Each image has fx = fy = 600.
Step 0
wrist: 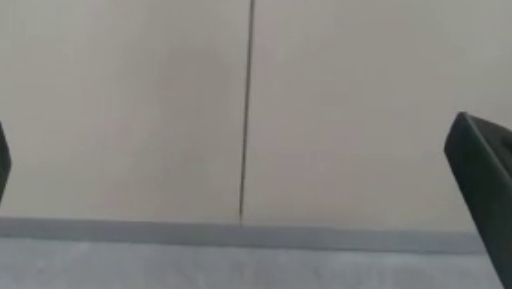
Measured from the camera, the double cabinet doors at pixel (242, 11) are 0.591 m away.
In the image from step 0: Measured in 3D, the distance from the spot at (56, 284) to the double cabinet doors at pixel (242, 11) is 0.486 m.
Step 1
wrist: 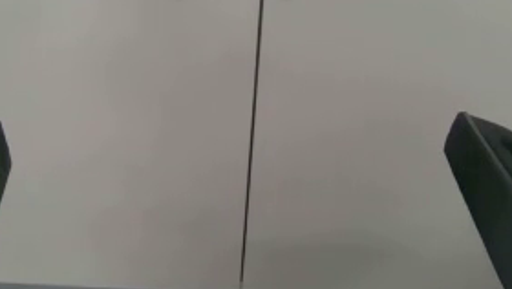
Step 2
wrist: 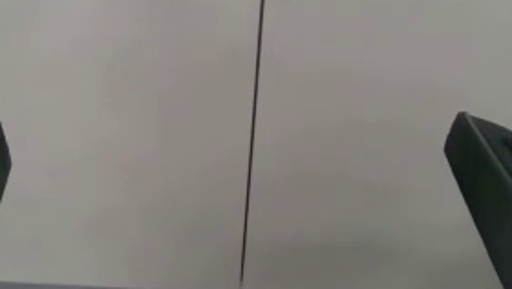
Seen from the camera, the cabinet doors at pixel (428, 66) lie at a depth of 0.501 m.
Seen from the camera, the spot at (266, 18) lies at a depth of 0.464 m.
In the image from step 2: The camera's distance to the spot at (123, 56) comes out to 0.481 m.
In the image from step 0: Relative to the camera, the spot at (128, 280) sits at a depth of 0.831 m.
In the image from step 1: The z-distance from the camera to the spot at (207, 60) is 0.487 m.
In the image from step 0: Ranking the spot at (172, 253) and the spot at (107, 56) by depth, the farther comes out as the spot at (172, 253).
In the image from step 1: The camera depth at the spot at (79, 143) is 0.541 m.
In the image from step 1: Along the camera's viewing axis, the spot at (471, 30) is 0.479 m out.
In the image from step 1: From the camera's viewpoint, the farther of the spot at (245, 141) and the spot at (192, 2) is the spot at (245, 141).
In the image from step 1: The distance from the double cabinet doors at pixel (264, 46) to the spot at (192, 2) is 0.068 m.
